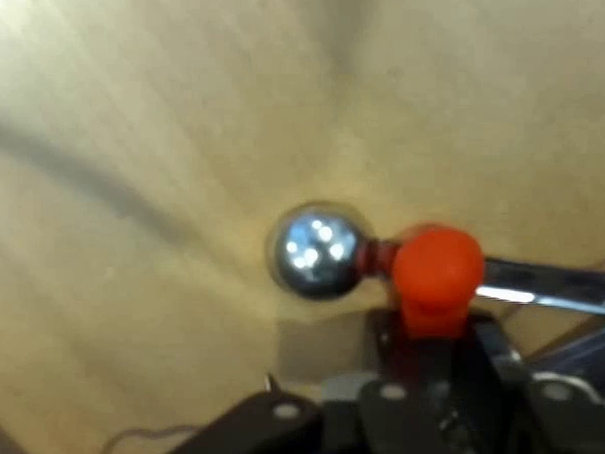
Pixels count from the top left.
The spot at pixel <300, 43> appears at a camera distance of fifteen centimetres.
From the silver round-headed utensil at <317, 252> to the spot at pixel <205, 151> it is three centimetres.
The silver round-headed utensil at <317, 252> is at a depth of sixteen centimetres.
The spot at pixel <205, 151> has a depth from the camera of fifteen centimetres.
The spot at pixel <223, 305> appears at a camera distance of seventeen centimetres.
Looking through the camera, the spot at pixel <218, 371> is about seventeen centimetres away.
